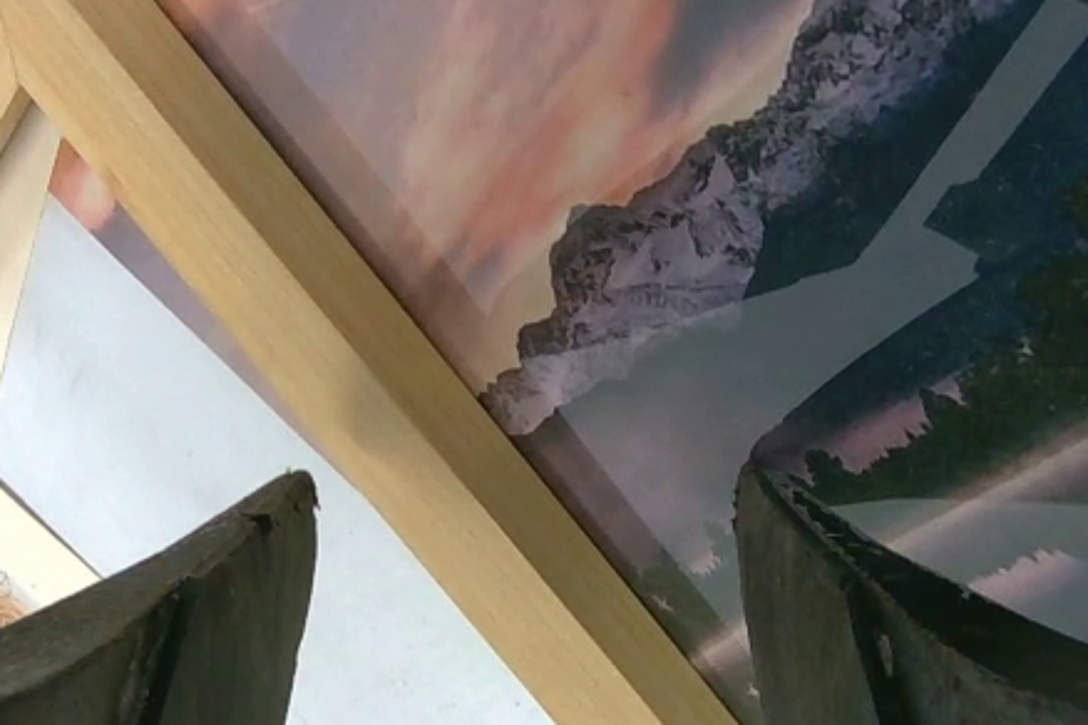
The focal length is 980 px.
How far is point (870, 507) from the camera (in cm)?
14.5
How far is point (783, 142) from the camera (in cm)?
12.6
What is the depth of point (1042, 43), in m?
0.108
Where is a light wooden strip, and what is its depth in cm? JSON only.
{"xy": [100, 58], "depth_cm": 15.0}
